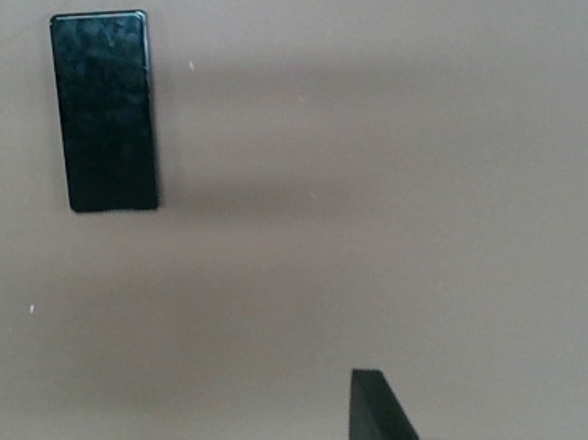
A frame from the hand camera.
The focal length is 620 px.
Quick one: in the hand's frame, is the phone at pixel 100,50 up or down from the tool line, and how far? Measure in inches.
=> 4.2 inches up
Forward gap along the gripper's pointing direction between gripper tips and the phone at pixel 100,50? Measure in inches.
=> 12.2 inches
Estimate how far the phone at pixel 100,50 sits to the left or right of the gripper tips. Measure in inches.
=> 2.8 inches to the left
